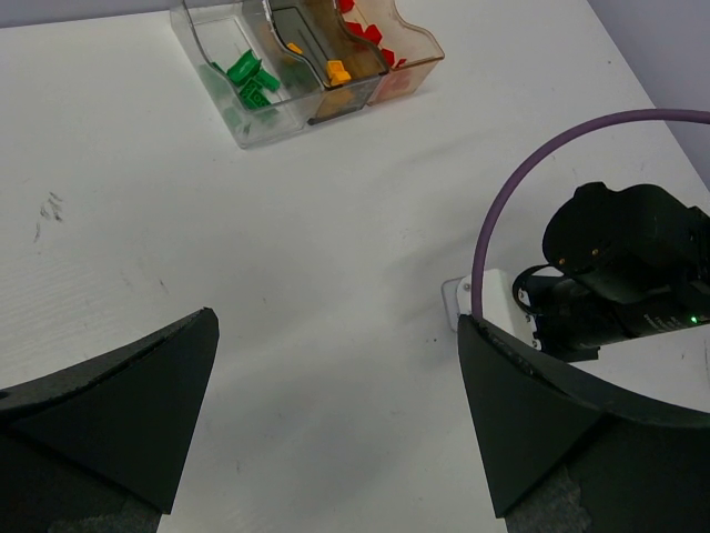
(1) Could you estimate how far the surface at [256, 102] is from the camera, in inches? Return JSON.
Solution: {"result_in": 16.7}
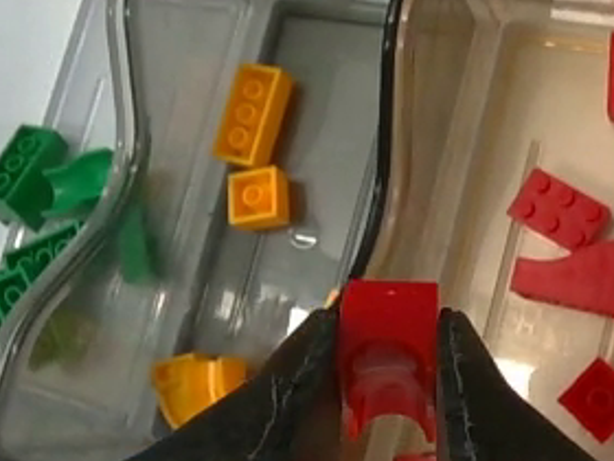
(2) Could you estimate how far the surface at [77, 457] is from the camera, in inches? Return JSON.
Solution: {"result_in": 9.3}
